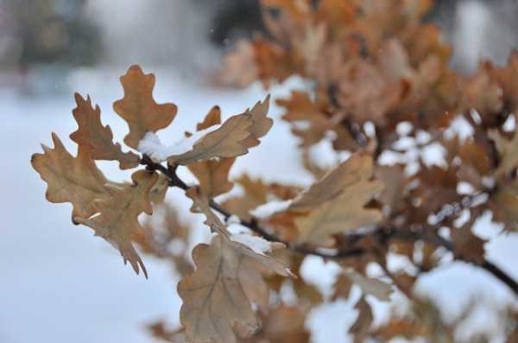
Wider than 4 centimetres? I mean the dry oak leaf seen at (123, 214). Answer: yes
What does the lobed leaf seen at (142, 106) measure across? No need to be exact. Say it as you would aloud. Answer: four centimetres
